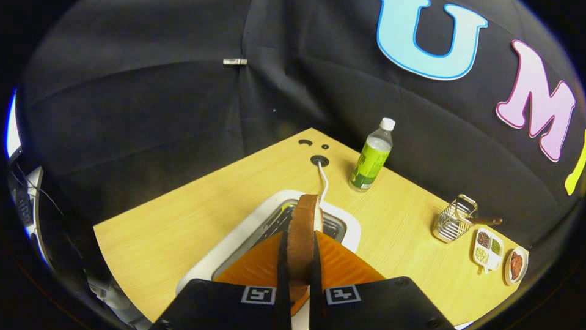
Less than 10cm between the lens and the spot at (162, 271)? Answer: No
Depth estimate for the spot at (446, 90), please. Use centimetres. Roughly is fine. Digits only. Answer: 40
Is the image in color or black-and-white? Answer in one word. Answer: Color
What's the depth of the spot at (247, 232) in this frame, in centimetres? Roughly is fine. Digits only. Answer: 19
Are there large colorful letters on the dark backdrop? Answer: Yes, large letters in colors such as blue and pink are on the dark backdrop.
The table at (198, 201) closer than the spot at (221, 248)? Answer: No
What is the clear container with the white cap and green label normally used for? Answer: Holding a liquid
